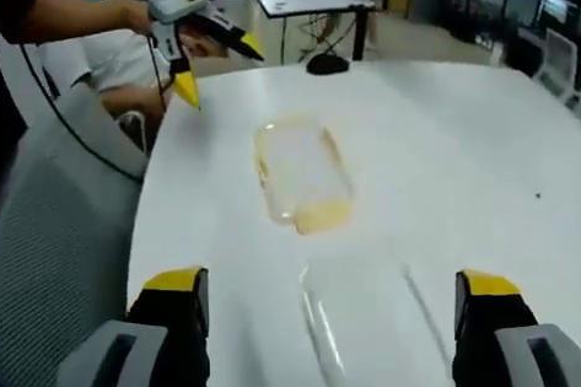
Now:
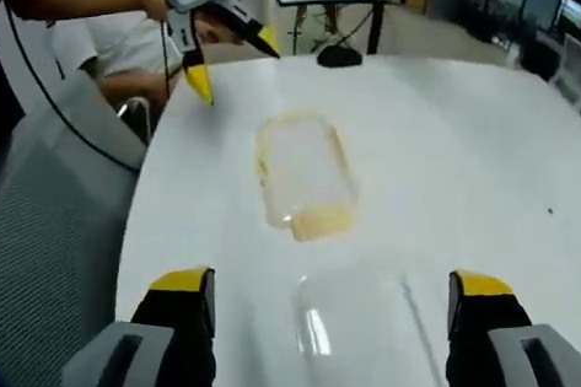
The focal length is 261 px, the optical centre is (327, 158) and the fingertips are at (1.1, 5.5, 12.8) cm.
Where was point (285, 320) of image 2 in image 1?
[290, 313]
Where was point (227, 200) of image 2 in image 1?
[230, 201]
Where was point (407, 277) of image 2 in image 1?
[409, 268]
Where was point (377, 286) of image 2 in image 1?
[379, 277]
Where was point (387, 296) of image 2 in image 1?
[390, 287]
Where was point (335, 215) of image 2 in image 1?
[333, 211]
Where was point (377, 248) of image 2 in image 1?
[376, 241]
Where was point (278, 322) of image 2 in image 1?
[282, 318]
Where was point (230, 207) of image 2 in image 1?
[232, 206]
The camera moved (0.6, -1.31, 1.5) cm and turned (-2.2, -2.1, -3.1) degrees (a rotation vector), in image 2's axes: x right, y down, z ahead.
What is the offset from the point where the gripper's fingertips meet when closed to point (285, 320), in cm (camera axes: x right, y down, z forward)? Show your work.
In image 1: (290, 313)
Lens distortion: too large to triangulate
Estimated depth ≈ 19.4 cm
Right of the camera ≈ -3.7 cm
Down from the camera ≈ 14.1 cm
From the fingertips = (right, down, depth) - fingertips = (-3.7, 14.1, 19.4) - (1.1, 5.5, 12.8) = (-4.8, 8.6, 6.6) cm
Between the fingers? no
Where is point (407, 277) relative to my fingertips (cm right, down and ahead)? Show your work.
In image 1: (409, 268)
Lens distortion: too large to triangulate
Estimated depth ≈ 22.9 cm
Right of the camera ≈ 7.8 cm
Down from the camera ≈ 11.6 cm
From the fingertips = (right, down, depth) - fingertips = (7.8, 11.6, 22.9) - (1.1, 5.5, 12.8) = (6.7, 6.1, 10.1) cm
Between the fingers? no
